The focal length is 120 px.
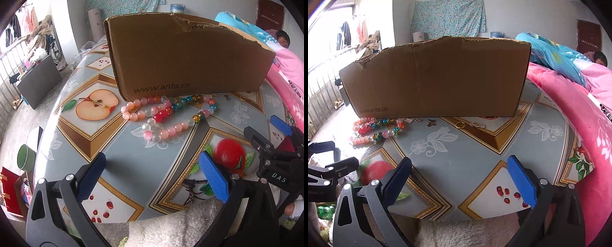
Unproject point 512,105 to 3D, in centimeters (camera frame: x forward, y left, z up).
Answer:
(15.7, -7.9, 2.9)

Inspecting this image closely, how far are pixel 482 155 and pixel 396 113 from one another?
0.477 feet

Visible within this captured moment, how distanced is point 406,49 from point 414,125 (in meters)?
0.106

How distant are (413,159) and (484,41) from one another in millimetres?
152

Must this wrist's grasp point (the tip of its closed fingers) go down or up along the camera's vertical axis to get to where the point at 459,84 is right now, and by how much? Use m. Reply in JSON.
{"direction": "up", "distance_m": 0.088}

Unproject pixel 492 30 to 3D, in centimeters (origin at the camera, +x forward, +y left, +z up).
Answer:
(147.8, -58.8, 165.8)

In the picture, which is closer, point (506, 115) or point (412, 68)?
point (412, 68)

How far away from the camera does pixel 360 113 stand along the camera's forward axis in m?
0.168

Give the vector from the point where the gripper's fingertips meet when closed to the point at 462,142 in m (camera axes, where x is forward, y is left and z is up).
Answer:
(0.011, -0.003, 0.016)

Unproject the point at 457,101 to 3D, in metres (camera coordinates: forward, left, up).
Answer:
(0.156, 0.002, 0.033)

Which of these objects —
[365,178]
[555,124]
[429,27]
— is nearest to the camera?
[365,178]

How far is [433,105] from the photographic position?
16.1 centimetres

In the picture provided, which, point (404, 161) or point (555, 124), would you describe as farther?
point (555, 124)

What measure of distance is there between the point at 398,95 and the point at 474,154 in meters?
0.130

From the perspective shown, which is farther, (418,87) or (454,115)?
(454,115)

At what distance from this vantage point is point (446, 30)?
5.089 feet

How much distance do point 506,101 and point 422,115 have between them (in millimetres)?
126

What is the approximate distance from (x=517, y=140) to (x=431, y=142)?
0.109 metres

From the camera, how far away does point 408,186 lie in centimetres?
9.9

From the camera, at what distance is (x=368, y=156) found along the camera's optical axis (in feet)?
0.399

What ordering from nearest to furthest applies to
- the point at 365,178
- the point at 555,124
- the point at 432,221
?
the point at 432,221, the point at 365,178, the point at 555,124

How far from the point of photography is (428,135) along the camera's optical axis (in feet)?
0.494

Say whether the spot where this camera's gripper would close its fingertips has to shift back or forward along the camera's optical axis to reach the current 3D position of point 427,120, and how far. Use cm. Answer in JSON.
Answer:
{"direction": "forward", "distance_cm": 4.4}

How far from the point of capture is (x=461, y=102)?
15.7cm

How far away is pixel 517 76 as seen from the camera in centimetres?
12.4

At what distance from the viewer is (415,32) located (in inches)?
60.60

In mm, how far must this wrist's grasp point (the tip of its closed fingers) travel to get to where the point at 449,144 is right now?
21
